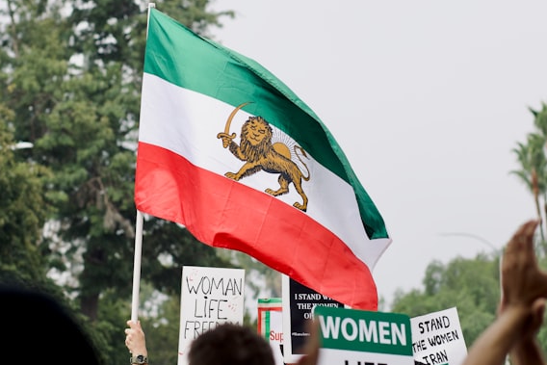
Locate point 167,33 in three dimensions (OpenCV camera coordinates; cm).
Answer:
(-84, -118, 1142)

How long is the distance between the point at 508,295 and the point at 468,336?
70874mm

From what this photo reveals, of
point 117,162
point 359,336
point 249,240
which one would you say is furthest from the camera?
point 117,162

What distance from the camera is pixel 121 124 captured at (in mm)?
45171

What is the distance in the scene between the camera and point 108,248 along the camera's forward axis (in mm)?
45010

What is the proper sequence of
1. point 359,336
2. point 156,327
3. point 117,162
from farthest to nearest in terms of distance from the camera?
point 156,327 → point 117,162 → point 359,336

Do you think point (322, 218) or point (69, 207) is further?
point (69, 207)

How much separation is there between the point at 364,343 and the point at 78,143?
38.3 meters

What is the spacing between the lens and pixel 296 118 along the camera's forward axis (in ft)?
36.5

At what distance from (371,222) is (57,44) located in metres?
34.5

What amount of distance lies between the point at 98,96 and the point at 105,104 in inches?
21.4

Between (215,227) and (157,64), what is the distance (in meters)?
1.47

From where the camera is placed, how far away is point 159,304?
7877 centimetres

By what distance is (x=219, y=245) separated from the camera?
419 inches

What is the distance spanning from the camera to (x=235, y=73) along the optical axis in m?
11.2

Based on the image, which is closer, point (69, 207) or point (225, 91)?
point (225, 91)

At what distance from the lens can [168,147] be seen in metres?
10.9

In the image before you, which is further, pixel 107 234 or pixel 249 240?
pixel 107 234

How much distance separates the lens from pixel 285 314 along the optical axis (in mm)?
10556

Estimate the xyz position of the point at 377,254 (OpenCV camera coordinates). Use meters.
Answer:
(0.81, 0.56, 11.19)

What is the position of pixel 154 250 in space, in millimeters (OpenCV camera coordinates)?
(-3701, 2127, 44863)

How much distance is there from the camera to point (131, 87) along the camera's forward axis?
1767 inches

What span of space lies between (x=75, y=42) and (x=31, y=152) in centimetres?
407
